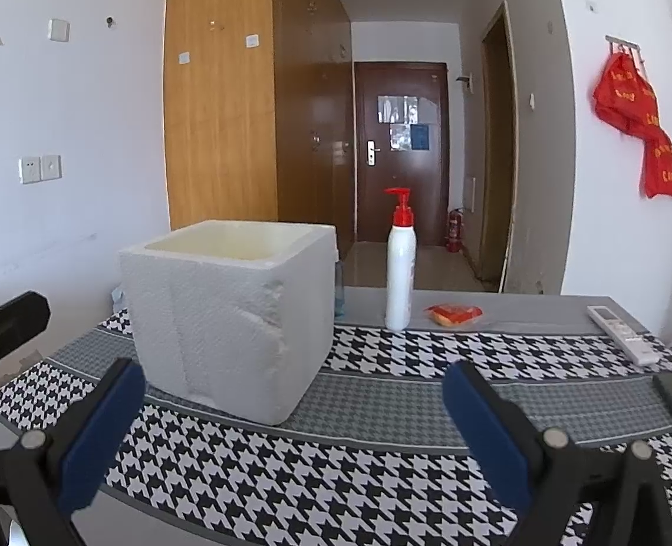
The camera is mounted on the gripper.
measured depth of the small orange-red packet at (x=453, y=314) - 517 millimeters
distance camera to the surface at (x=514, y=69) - 1741 millimeters
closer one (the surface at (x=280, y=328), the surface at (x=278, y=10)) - the surface at (x=280, y=328)
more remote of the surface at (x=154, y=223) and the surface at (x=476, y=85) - the surface at (x=476, y=85)
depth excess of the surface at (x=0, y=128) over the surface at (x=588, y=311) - 150 millimeters
